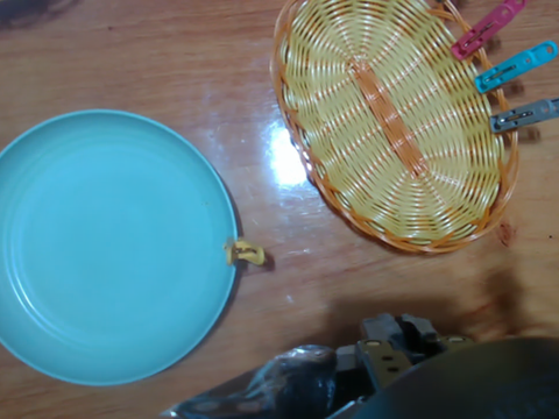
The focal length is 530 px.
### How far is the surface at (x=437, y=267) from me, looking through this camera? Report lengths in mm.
401

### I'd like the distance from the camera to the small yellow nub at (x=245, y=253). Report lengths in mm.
368

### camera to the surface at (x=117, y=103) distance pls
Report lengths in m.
0.419

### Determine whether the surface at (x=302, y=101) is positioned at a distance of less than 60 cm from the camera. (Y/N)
Y

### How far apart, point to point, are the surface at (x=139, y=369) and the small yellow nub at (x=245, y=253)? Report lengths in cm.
12.1

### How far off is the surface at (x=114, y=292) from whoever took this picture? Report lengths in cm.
41.2

